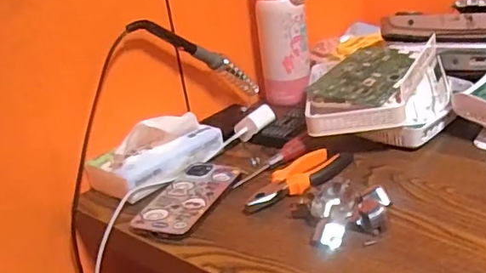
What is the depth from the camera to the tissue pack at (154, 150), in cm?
66.8
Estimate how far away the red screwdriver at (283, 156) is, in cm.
66.9
